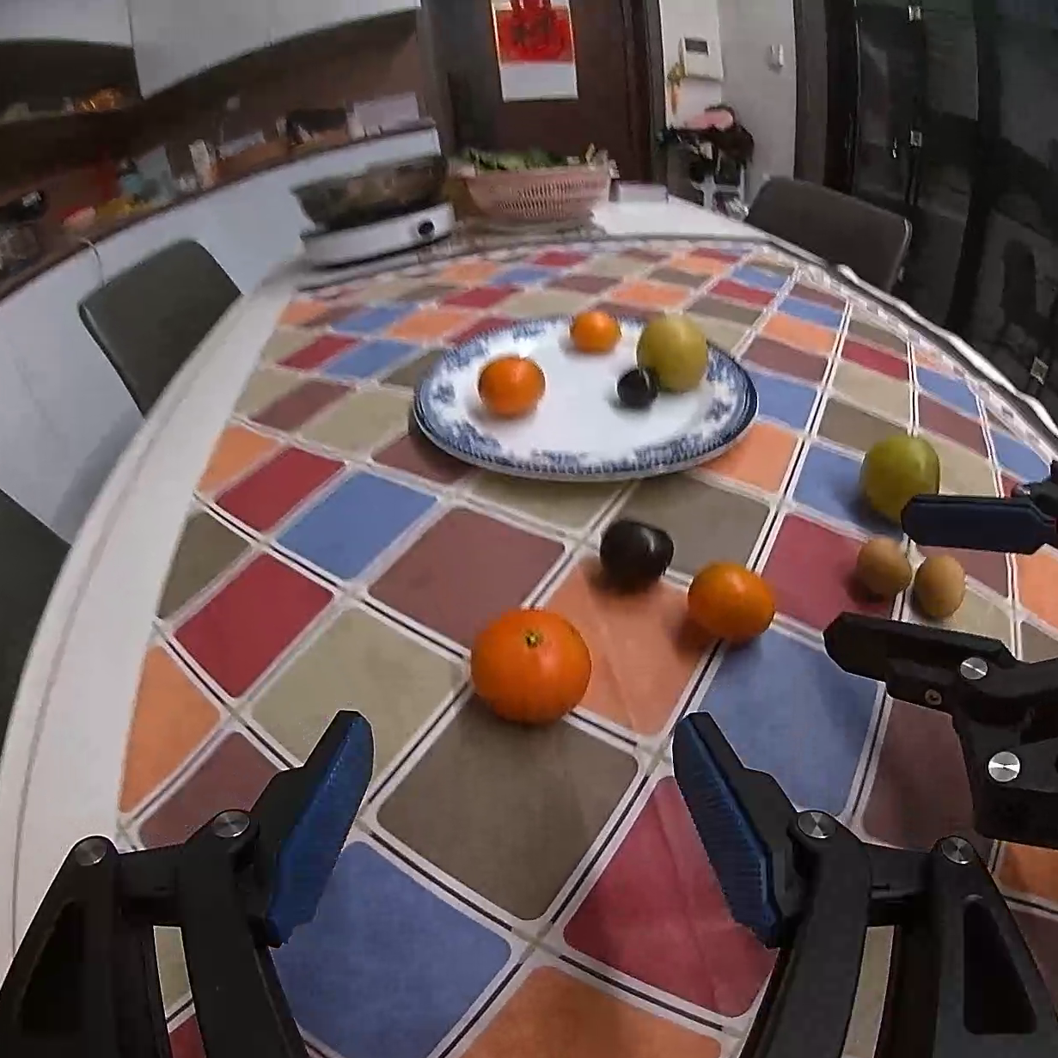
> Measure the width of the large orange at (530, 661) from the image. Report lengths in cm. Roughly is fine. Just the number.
4
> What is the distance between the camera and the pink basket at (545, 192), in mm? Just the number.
592
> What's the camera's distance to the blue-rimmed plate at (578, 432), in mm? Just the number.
293
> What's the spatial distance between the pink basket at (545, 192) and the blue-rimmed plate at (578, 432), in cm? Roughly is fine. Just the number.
55
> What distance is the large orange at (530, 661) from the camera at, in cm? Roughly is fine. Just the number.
17
